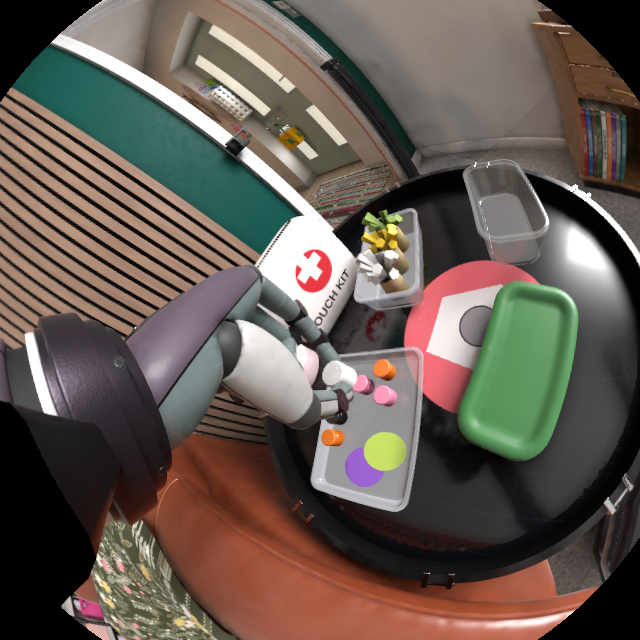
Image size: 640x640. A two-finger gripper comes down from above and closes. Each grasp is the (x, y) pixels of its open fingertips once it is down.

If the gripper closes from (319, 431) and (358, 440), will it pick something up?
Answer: Yes

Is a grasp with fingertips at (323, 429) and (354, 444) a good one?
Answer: Yes

